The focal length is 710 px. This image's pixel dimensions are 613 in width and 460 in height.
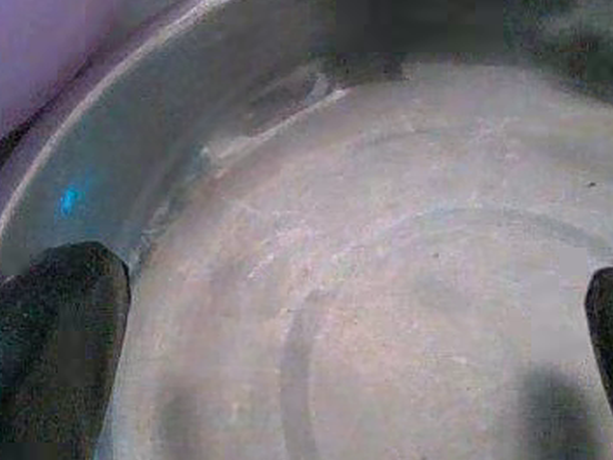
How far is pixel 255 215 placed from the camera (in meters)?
0.134

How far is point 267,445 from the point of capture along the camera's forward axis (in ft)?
0.377

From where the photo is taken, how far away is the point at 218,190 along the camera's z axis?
133 millimetres

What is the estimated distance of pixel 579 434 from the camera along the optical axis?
4.47 inches

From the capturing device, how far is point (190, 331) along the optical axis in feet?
0.408

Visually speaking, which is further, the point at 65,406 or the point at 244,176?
the point at 244,176

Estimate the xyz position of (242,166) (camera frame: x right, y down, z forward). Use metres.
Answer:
(-0.012, -0.012, 0.135)

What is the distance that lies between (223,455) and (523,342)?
0.175 ft

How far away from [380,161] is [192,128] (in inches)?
1.45

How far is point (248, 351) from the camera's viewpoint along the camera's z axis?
12.3 centimetres

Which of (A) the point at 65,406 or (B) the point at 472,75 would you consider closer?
(A) the point at 65,406

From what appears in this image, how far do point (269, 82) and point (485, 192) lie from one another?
0.149 feet

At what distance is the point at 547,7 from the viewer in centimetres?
13.1

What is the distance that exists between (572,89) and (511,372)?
5.6 centimetres

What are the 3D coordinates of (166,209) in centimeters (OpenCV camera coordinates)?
(-2.6, -0.4, 12.9)

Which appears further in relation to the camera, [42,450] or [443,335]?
[443,335]

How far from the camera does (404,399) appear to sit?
117 millimetres

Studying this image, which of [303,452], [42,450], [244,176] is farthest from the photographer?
[244,176]

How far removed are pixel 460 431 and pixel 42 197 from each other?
0.246 feet

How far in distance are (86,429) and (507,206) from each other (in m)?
0.087

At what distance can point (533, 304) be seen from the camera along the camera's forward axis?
0.408 ft

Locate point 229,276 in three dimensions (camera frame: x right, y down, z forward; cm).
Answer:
(-1.4, 0.8, 13.0)

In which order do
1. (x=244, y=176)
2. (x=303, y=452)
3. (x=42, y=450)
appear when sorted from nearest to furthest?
1. (x=42, y=450)
2. (x=303, y=452)
3. (x=244, y=176)
